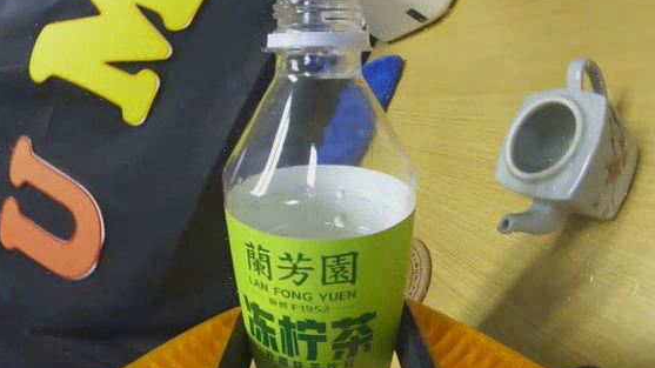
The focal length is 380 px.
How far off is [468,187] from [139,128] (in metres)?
0.527

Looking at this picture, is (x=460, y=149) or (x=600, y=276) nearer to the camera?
(x=600, y=276)

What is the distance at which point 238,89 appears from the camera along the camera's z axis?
573 millimetres

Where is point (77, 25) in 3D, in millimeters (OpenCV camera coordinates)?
(-429, -299, 483)

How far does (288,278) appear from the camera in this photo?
10.3 centimetres

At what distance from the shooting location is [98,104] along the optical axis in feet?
1.797

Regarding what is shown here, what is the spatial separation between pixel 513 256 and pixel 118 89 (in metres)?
0.608

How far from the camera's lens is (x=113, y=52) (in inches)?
20.17

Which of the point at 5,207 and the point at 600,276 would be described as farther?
the point at 5,207

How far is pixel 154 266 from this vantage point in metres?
0.654

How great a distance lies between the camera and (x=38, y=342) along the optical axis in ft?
2.030

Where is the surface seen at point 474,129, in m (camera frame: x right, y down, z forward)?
(0.124, -0.050, 0.296)

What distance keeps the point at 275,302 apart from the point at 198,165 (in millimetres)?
538

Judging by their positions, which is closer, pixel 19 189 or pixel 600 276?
pixel 600 276

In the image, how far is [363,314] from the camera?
0.362ft

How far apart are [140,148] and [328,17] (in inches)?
22.58

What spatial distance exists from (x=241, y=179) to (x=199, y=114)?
518 millimetres

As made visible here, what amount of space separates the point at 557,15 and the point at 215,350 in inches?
13.01

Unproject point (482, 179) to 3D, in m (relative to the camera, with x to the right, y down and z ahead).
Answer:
(0.115, -0.002, 0.262)

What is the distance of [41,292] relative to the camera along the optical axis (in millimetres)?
624

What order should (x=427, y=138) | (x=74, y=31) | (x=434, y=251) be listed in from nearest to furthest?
(x=434, y=251) < (x=427, y=138) < (x=74, y=31)

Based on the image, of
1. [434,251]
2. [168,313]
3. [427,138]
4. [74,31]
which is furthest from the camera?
[168,313]

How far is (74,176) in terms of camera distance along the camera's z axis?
583mm
